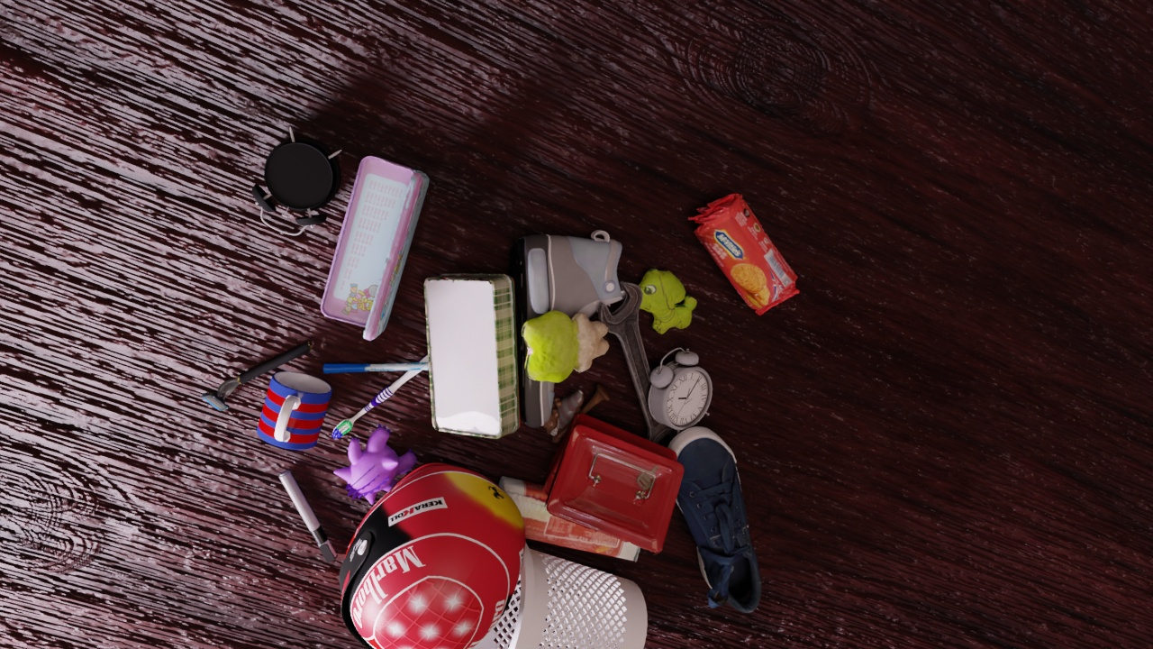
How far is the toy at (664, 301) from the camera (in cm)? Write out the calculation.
Edges: (664, 270), (664, 333)
True size ~ 8.5 cm
Size in the image = 333 - 270 = 63 px
Focal length ~ 830 px
Depth = focal length * true size / size in the image = 830 * 8.5 / 63 = 112.0 cm
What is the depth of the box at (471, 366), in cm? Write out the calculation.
Edges: (467, 275), (477, 436)
True size ~ 20.6 cm
Size in the image = sqrt((477 - 467)**2 + (436 - 275)**2) = 161 px
Depth = focal length * true size / size in the image = 830 * 20.6 / 161 = 106.2 cm
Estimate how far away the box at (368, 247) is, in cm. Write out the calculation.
Edges: (396, 164), (348, 323)
True size ~ 20.2 cm
Size in the image = sqrt((396 - 348)**2 + (323 - 164)**2) = 166 px
Depth = focal length * true size / size in the image = 830 * 20.2 / 166 = 101.0 cm
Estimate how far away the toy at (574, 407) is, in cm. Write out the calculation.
Edges: (545, 430), (601, 384)
True size ~ 9.8 cm
Size in the image = sqrt((601 - 545)**2 + (430 - 384)**2) = 72 px
Depth = focal length * true size / size in the image = 830 * 9.8 / 72 = 113.0 cm
